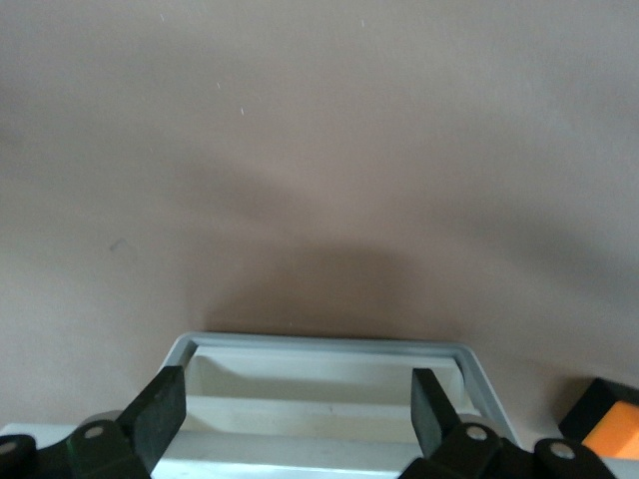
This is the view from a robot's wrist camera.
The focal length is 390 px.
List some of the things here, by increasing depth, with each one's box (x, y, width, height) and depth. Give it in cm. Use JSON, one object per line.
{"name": "white plastic tray", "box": [163, 333, 354, 144], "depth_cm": 30.5}
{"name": "orange and black block", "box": [559, 378, 80, 82], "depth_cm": 36.0}

